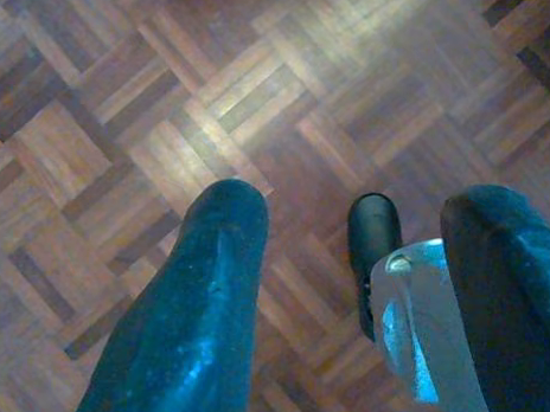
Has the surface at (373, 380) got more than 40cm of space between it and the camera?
yes
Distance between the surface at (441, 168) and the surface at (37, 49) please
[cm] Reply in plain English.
Around 59.1cm.
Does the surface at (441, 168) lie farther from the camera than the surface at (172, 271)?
yes
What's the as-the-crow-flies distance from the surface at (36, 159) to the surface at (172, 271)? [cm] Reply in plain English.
Close to 71.2cm.
